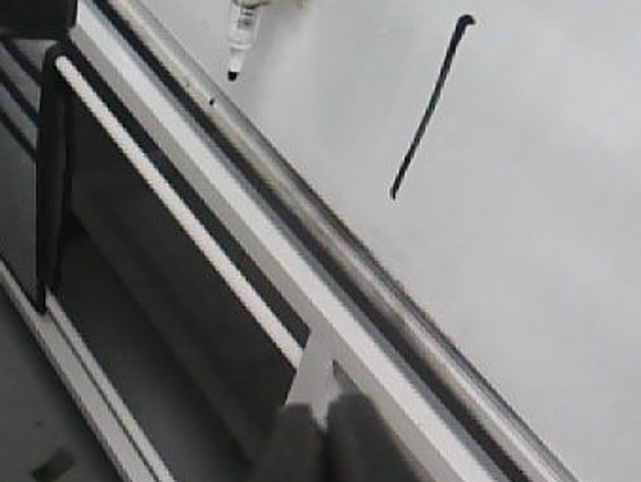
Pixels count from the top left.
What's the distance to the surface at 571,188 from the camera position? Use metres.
0.319 metres
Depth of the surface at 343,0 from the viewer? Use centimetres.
38.5 centimetres
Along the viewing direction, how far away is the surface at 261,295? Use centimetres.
53.6 centimetres
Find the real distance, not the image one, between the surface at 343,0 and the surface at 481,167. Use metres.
0.095 metres
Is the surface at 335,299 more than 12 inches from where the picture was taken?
yes
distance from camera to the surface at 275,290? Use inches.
20.4 inches
